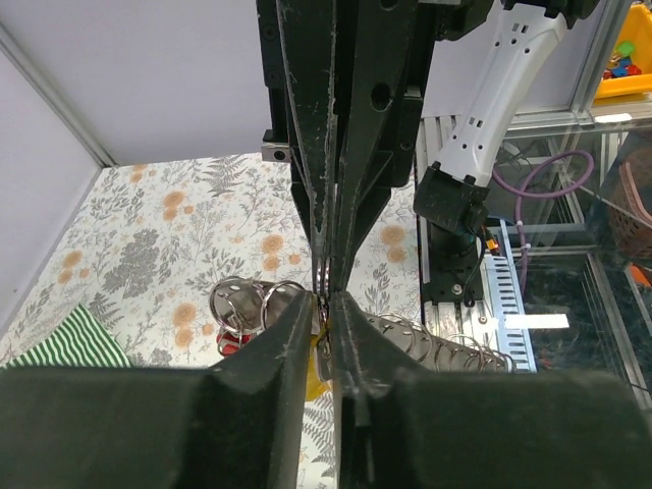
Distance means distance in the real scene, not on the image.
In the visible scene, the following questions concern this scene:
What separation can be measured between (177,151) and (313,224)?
873 mm

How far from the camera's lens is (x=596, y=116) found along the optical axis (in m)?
0.71

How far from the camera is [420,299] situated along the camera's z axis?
1.860 ft

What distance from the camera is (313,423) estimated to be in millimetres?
495

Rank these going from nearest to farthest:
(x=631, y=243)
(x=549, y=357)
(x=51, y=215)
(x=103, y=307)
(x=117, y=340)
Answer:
(x=549, y=357)
(x=631, y=243)
(x=117, y=340)
(x=103, y=307)
(x=51, y=215)

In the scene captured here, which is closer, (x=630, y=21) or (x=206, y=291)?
(x=206, y=291)

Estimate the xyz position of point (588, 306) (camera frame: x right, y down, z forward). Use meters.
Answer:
(0.340, 0.074, 0.513)

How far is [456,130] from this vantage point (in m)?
0.48

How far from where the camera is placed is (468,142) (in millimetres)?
469

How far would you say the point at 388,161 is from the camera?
18.8 cm

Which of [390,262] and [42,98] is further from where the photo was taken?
[42,98]

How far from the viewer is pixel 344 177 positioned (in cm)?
15.0

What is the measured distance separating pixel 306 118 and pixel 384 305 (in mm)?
450

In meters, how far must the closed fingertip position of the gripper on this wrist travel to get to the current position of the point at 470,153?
0.39

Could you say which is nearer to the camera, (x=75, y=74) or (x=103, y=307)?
(x=103, y=307)

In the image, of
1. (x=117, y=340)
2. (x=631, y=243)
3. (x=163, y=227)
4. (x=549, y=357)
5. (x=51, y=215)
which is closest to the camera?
(x=549, y=357)

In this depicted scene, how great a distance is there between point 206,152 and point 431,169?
0.60m

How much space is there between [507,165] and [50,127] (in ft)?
3.01

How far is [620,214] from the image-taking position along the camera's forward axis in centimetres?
58.3

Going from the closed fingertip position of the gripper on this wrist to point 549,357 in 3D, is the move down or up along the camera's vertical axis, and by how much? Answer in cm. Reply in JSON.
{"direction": "down", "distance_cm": 11.4}

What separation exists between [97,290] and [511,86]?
0.71m

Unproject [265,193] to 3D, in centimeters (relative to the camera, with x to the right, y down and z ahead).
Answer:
(-12.0, -10.8, 75.9)

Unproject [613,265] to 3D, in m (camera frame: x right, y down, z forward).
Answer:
(0.392, 0.021, 0.538)

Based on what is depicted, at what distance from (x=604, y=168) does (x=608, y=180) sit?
0.091 ft

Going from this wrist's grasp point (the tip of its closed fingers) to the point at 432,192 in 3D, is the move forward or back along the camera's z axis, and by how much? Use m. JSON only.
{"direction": "forward", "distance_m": 0.349}

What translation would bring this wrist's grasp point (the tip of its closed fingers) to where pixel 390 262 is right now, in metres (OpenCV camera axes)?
(0.100, 0.001, 0.463)

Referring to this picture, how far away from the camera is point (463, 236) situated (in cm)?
54.8
